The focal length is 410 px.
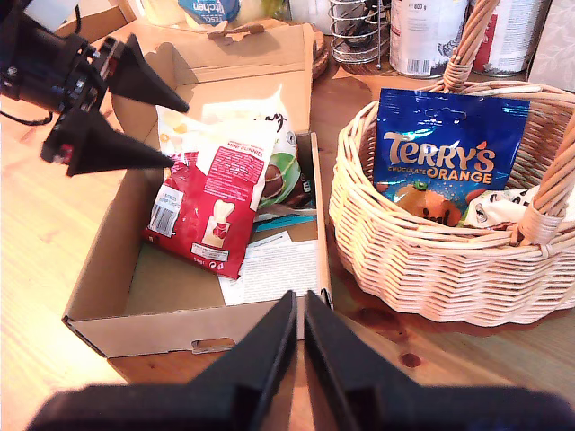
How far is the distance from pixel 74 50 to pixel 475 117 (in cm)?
31.9

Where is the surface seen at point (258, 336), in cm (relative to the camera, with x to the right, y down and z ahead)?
(-0.8, 2.8, 9.8)

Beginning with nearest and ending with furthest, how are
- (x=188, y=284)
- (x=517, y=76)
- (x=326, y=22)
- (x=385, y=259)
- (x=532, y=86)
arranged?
(x=385, y=259), (x=532, y=86), (x=188, y=284), (x=517, y=76), (x=326, y=22)

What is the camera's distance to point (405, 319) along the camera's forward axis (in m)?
0.34

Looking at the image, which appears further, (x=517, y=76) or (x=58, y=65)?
(x=517, y=76)

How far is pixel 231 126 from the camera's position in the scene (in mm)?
402

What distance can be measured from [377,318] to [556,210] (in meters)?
0.17

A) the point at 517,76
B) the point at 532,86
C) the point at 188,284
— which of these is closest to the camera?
the point at 532,86

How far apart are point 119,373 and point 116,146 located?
188mm

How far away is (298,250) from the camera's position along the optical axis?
399 millimetres

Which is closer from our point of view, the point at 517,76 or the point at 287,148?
the point at 287,148

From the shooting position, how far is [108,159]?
0.35 m

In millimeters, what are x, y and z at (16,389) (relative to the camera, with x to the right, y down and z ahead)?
(-232, 144, 339)

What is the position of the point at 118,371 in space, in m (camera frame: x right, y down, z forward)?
(-0.146, 0.127, 0.339)

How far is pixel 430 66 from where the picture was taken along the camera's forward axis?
56.8 centimetres

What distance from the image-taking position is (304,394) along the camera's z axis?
12.09 inches

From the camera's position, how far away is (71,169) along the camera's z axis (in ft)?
1.08

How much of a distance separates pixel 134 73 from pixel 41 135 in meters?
0.32

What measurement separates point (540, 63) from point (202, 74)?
0.48m

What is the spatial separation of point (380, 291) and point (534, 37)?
42.9 centimetres

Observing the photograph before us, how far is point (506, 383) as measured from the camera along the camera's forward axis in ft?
0.96

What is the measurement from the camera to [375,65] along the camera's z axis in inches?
24.42

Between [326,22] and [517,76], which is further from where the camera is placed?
[326,22]
